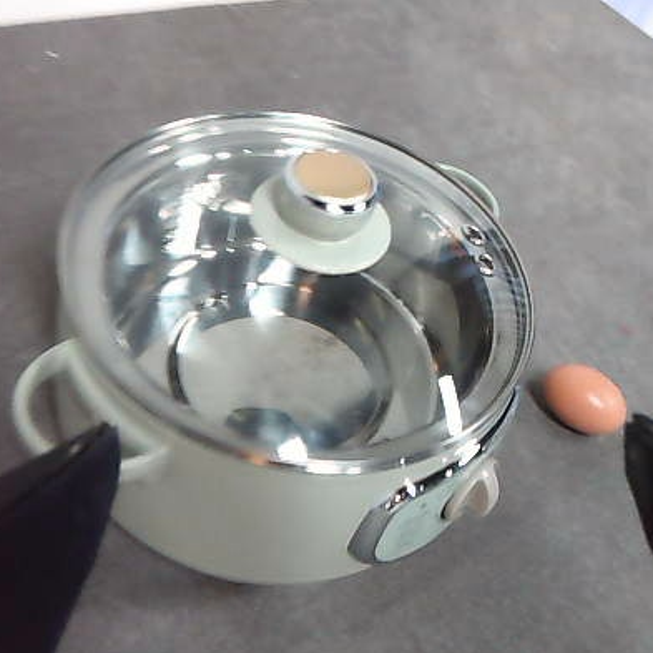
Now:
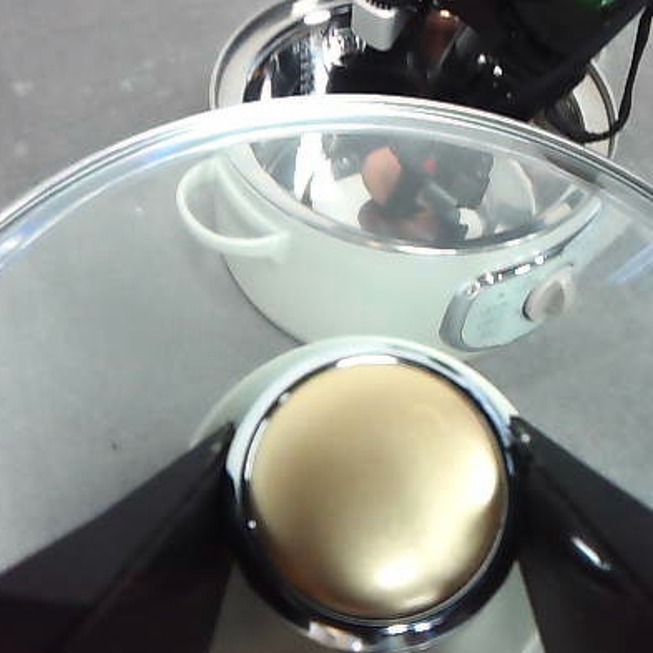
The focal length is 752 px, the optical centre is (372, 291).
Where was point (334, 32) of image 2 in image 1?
[211, 176]
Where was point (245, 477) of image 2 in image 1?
moved
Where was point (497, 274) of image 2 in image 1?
[419, 485]
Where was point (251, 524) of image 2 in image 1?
moved
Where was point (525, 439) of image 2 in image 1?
on the gripper
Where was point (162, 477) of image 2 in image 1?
on the gripper
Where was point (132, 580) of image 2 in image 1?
on the gripper
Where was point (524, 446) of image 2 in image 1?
on the gripper
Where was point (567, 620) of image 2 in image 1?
on the gripper
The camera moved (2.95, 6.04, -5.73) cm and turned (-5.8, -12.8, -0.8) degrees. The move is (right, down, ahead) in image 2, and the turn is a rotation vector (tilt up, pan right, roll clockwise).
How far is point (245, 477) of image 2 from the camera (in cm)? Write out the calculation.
Match in image 1: it moved, so can't triangulate
Estimated depth: about 10.7 cm
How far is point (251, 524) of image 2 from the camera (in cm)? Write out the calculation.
Match in image 1: it moved, so can't triangulate
Estimated depth: about 10.3 cm
